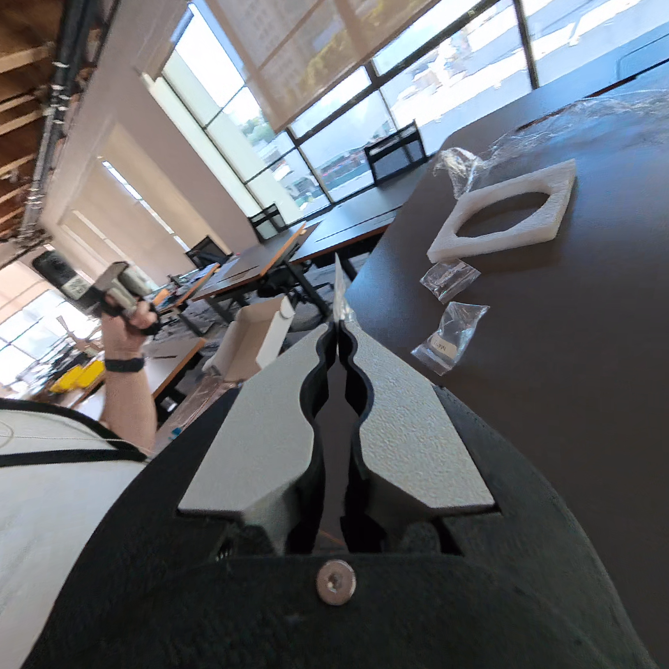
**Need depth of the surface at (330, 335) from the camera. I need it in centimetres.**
Approx. 12.3 centimetres

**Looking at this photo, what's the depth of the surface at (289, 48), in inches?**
Approx. 135.8 inches

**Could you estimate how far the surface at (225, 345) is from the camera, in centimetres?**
Approx. 145.1 centimetres

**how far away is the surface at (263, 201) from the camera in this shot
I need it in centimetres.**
Approx. 512.0 centimetres

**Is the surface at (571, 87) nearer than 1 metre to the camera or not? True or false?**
True

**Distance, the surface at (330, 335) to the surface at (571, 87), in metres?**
Approx. 0.625 metres

